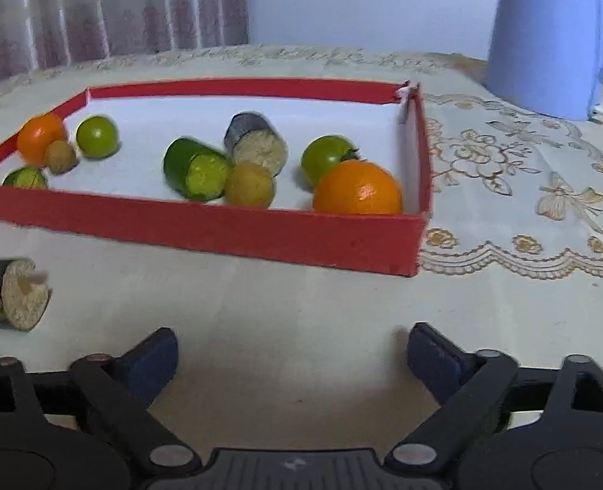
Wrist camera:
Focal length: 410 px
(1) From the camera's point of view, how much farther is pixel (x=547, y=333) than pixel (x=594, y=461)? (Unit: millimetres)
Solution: 116 mm.
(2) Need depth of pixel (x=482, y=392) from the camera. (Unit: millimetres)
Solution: 74 mm.
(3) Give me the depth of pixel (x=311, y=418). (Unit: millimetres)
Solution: 138 mm.
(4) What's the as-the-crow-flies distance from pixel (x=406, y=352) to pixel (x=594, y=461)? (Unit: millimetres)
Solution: 100 mm.
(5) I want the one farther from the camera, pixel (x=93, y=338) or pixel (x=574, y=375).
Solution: Pixel (x=93, y=338).
